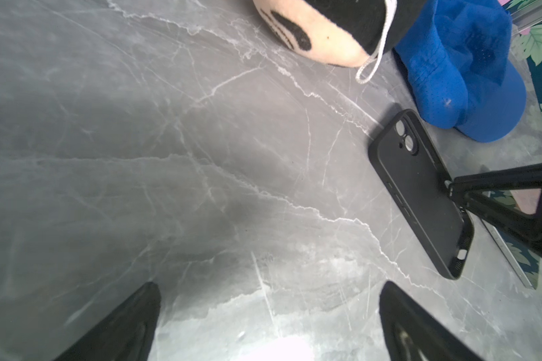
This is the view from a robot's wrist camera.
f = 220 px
end effector tip to the plush toy at pixel (x=341, y=12) distance (millimetres): 135
distance from camera to the dark phone case at pixel (x=414, y=173) (millimetres): 223
left/right shift for the dark phone case at pixel (x=414, y=173) (millimetres; count right as positive): 146
